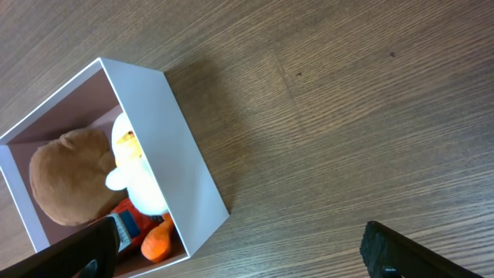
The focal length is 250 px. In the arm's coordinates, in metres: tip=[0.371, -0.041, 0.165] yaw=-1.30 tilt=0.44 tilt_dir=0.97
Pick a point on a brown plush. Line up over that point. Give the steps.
Brown plush: at (72, 162)
Going straight down, the gripper lands at: (294, 156)
Gap right in the picture: about -0.238 m
Gap up in the picture: about -0.012 m
Picture right, in the arm's axes = (cos(yaw), sin(yaw)) = (cos(-1.30), sin(-1.30)) = (0.267, -0.964)
Picture up, in the arm's axes = (-sin(yaw), cos(yaw)) = (0.964, 0.267)
Move = gap right * picture right + gap up * picture up = -0.238 * (0.267, -0.964) + (-0.012) * (0.964, 0.267) = (-0.075, 0.226) m
Goal = tip + move = (0.371, -0.041) + (-0.075, 0.226) = (0.296, 0.185) m
Length of the move = sqrt((-0.075)^2 + 0.226^2) = 0.238 m
Already lined up (within 0.02 m)? 0.238 >= 0.02, so no
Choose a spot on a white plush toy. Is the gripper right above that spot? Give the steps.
White plush toy: at (131, 176)
Going straight down, the gripper lands at: (294, 156)
Gap right in the picture: about -0.157 m
Gap up in the picture: about -0.021 m
Picture right, in the arm's axes = (cos(yaw), sin(yaw)) = (cos(-1.30), sin(-1.30)) = (0.267, -0.964)
Picture up, in the arm's axes = (-sin(yaw), cos(yaw)) = (0.964, 0.267)
Move = gap right * picture right + gap up * picture up = -0.157 * (0.267, -0.964) + (-0.021) * (0.964, 0.267) = (-0.062, 0.146) m
Goal = tip + move = (0.371, -0.041) + (-0.062, 0.146) = (0.309, 0.105) m
Length of the move = sqrt((-0.062)^2 + 0.146^2) = 0.159 m
Lined up (within 0.02 m)? 0.159 >= 0.02, so no
